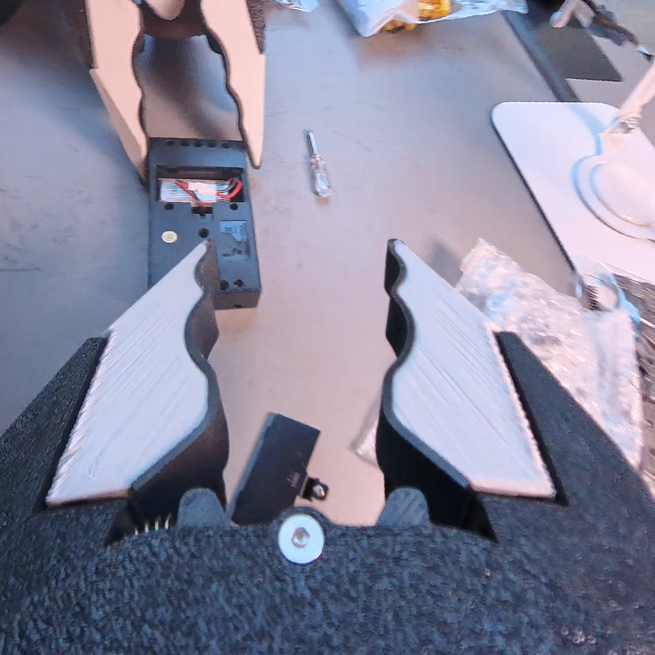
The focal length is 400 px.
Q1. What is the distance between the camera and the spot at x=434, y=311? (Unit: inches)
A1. 4.0 in

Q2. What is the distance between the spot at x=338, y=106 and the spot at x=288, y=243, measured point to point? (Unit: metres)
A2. 0.140 m

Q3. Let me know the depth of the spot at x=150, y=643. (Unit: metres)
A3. 0.046 m

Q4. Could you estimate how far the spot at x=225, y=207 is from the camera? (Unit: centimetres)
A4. 21.9 cm

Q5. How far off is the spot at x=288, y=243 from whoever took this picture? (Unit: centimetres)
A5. 24.6 cm

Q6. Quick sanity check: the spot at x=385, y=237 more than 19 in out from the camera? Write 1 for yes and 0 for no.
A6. 0

